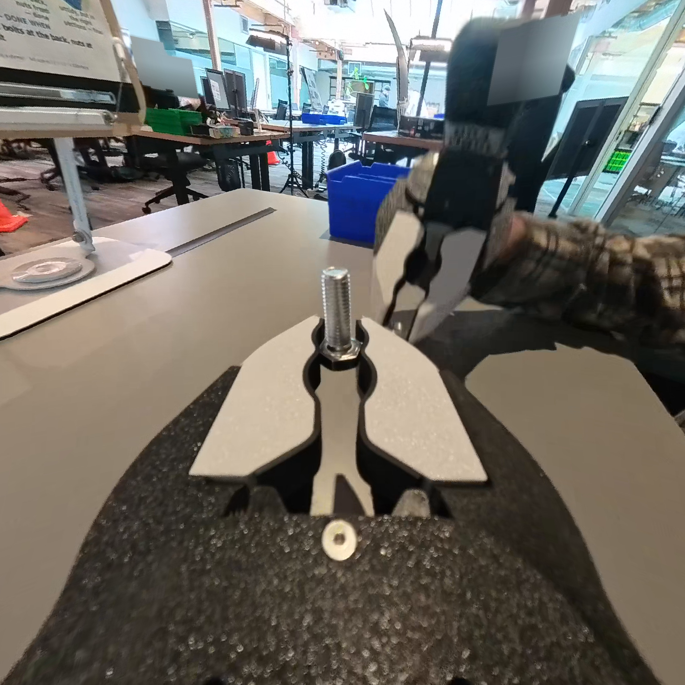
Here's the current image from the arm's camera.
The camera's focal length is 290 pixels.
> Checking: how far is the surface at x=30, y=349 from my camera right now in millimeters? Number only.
249
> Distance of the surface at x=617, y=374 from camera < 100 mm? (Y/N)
N
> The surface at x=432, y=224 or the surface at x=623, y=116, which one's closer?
surface at x=432, y=224
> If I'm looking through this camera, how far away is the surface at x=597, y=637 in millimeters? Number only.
43
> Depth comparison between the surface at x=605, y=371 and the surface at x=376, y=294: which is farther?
surface at x=605, y=371
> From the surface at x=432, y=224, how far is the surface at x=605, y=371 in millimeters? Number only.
235
